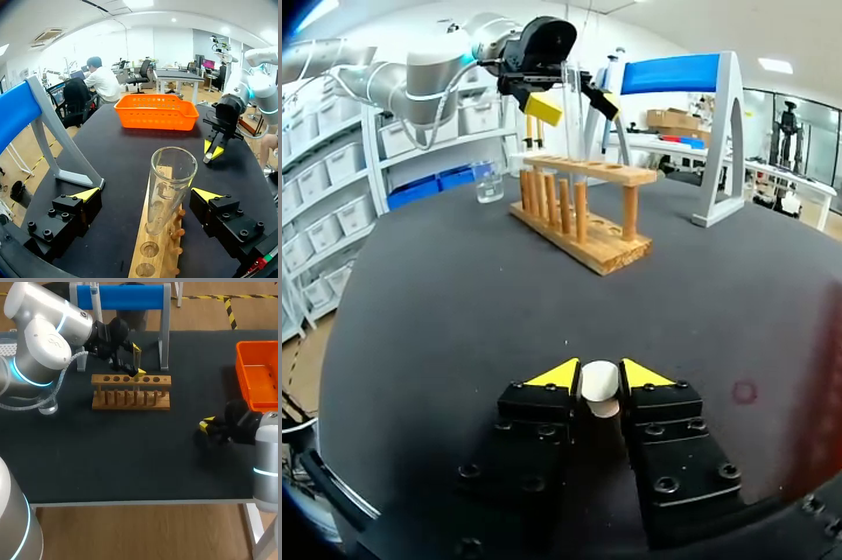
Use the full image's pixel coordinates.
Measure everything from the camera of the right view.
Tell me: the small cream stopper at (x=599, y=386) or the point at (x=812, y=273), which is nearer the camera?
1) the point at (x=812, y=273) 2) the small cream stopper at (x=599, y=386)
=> 2) the small cream stopper at (x=599, y=386)
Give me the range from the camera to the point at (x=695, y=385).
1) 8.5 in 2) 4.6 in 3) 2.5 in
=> 2) 4.6 in
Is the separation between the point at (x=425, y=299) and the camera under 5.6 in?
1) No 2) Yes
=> 1) No
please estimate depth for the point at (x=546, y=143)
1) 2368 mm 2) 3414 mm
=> 1) 2368 mm
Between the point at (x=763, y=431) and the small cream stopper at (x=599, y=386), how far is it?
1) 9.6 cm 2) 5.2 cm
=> 1) 9.6 cm
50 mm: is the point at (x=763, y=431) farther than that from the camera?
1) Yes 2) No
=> 1) Yes
